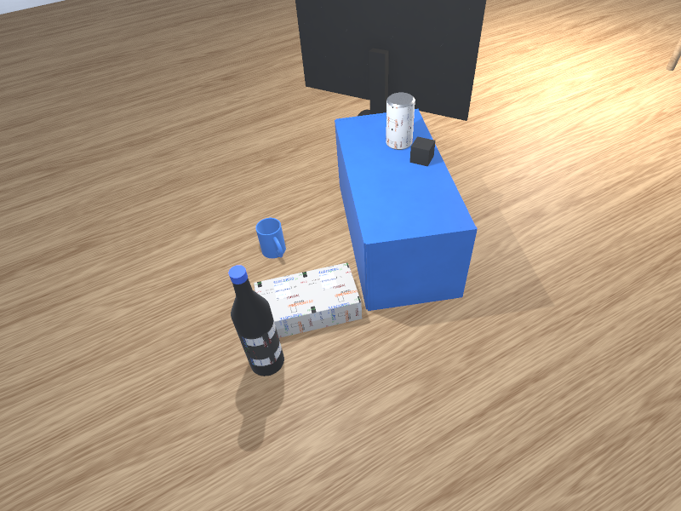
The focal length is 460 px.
the mug @ [271, 241] depth estimate: 1194 mm.
the cube @ [422, 151] range from camera: 1079 mm.
closest to lens, the surface at [346, 311] or the monitor @ [393, 50]: The surface at [346, 311].
the box @ [311, 299] depth value: 1055 mm.
camera range to the surface at [248, 73]: 1995 mm.
